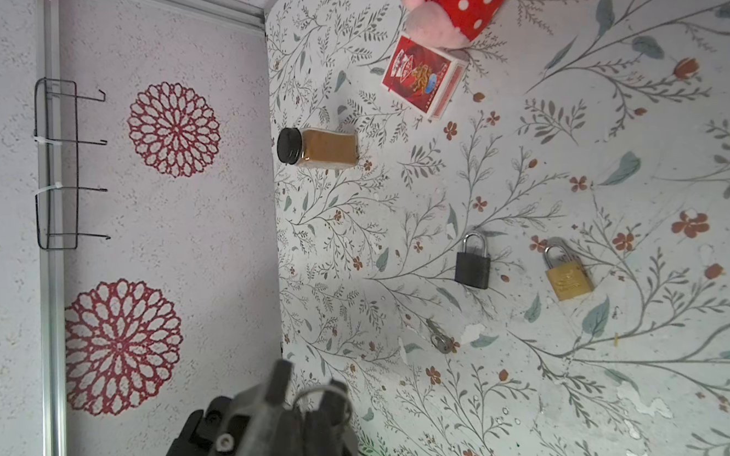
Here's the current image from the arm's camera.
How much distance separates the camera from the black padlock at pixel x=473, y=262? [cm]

37.6cm

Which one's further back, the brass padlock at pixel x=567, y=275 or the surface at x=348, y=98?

the surface at x=348, y=98

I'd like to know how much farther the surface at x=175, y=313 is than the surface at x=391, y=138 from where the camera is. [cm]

16.6cm

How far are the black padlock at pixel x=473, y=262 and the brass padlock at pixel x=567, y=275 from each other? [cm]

8.0cm

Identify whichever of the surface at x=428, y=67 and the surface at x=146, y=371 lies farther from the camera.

the surface at x=146, y=371

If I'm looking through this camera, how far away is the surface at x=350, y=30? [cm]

51.6cm

